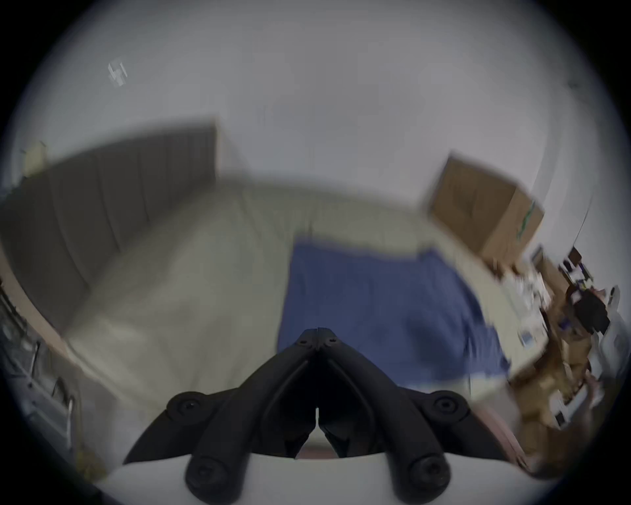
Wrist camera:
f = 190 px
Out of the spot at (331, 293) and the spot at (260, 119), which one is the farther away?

Between the spot at (260, 119) and the spot at (331, 293), the one that lies farther from the camera is the spot at (260, 119).

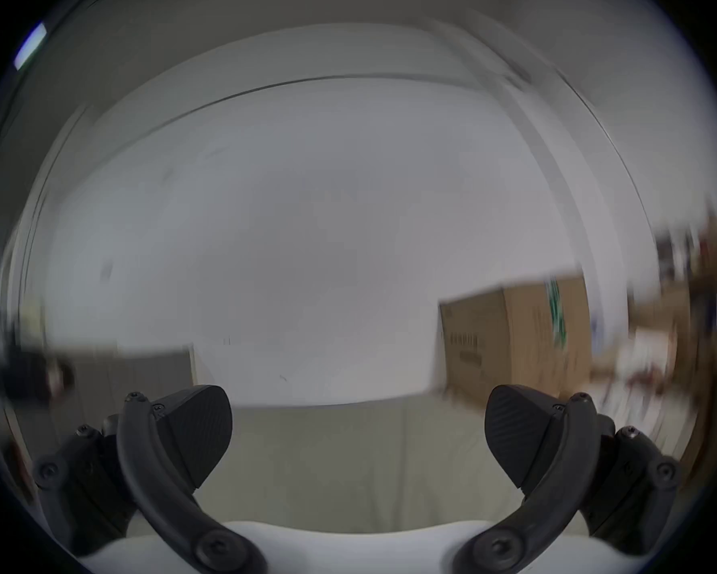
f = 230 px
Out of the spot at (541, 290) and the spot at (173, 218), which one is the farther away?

Between the spot at (173, 218) and the spot at (541, 290), the one that lies farther from the camera is the spot at (173, 218).

